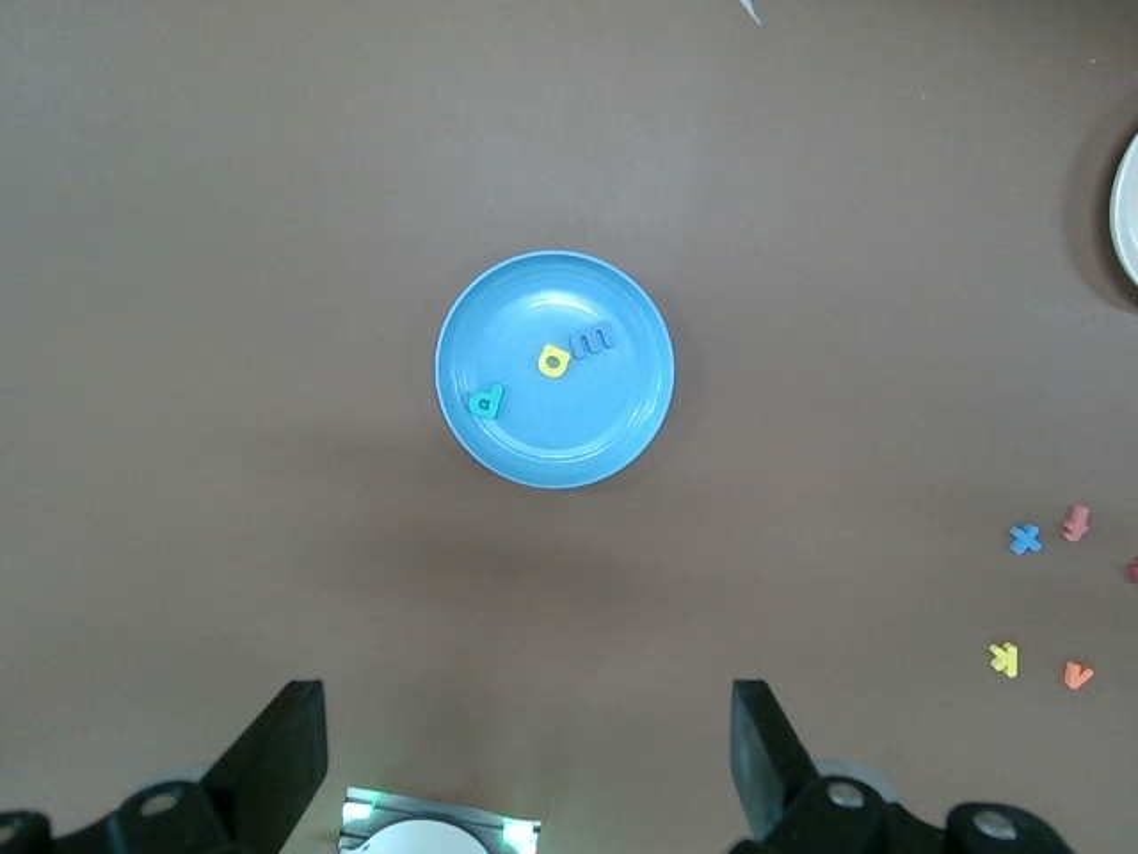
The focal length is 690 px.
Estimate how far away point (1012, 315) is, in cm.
59.5
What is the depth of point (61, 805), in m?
0.669
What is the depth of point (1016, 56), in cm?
55.4
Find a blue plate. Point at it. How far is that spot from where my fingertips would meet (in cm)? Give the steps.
Where the fingertips would meet: pixel (531, 695), depth ~ 16.4 cm
Blue plate: pixel (589, 445), depth ~ 59.8 cm
Ahead = object depth - fingertip depth = 59.8 - 16.4 = 43.4 cm
Right of the fingertips ~ 2.3 cm
Down from the fingertips ~ -5.3 cm
Total distance = sqrt(ahead**2 + right**2 + down**2) = sqrt(43.4**2 + 2.3**2 + (-5.3)**2) = 43.8 cm
